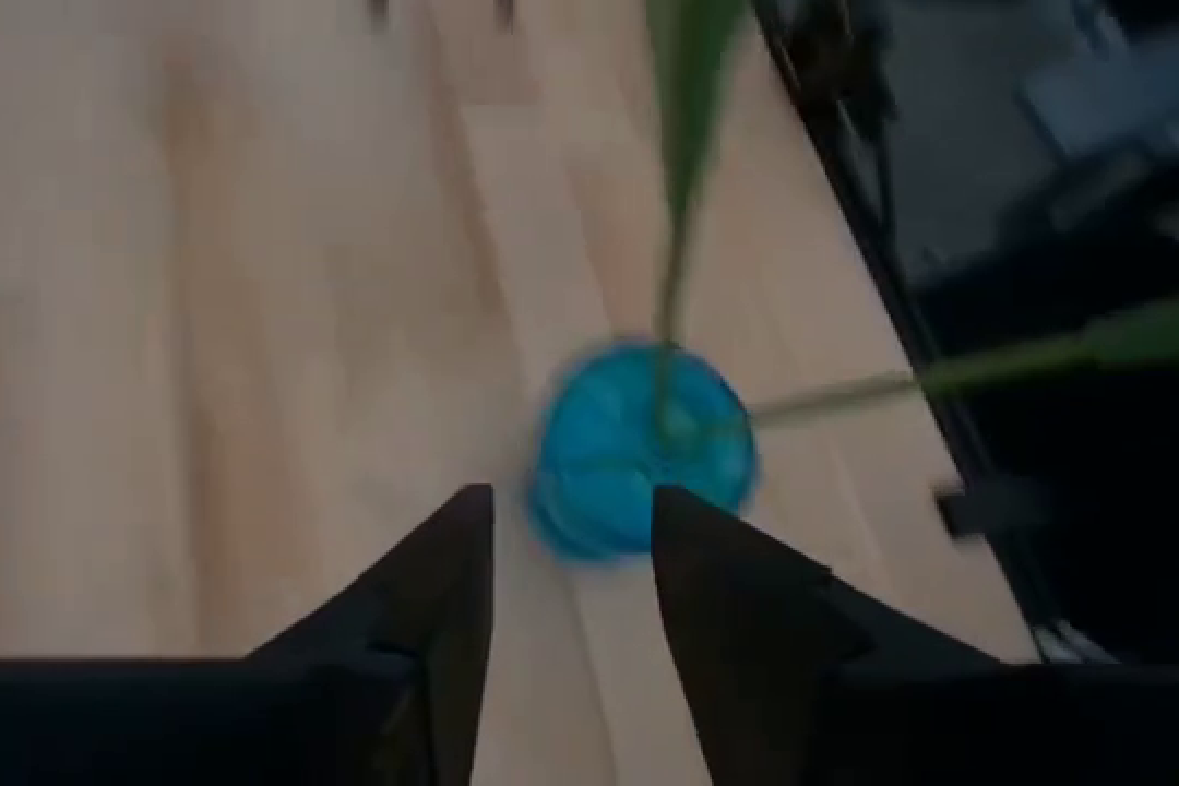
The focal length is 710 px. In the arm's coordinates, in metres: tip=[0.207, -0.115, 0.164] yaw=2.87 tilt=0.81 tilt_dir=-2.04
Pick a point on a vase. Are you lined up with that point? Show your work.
Vase: pixel (642, 455)
Spot straight below the gripper: (450, 644)
Gap right in the picture ≈ 0.044 m
Gap up in the picture ≈ 0.044 m
Picture right, in the arm's axes = (cos(yaw), sin(yaw)) = (cos(2.87), sin(2.87)) = (-0.963, 0.268)
Picture up, in the arm's axes = (-sin(yaw), cos(yaw)) = (-0.268, -0.963)
Move = gap right × picture right + gap up × picture up = 0.044 × (-0.963, 0.268) + 0.044 × (-0.268, -0.963) = (-0.054, -0.031) m
Goal = tip + move = (0.207, -0.115) + (-0.054, -0.031) = (0.153, -0.146) m
Distance to move = √((-0.054)² + (-0.031)²) = 0.062 m
Lined up (within 0.02 m)? 0.062 ≥ 0.02, so no
